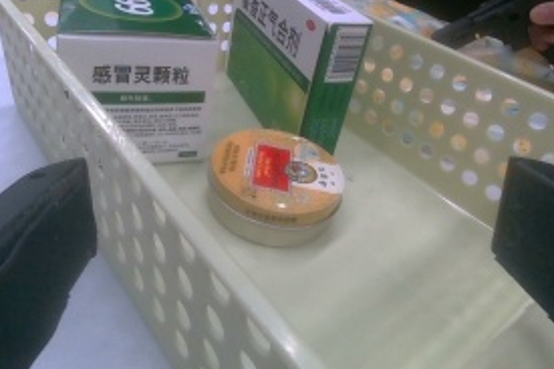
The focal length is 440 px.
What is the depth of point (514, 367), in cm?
10.0
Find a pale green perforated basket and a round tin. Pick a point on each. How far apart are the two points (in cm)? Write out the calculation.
Pale green perforated basket: pixel (381, 307), depth ≈ 19.3 cm
Round tin: pixel (274, 176), depth ≈ 21.7 cm
Offset in the image plane ≈ 7.3 cm
Depth offset = 21.7 − 19.3 = 2.4 cm
Total distance = √(offset in the image plane² + depth offset²) = √(7.3² + 2.4²) = 7.7 cm
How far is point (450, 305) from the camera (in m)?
0.199
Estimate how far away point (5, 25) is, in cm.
21.8
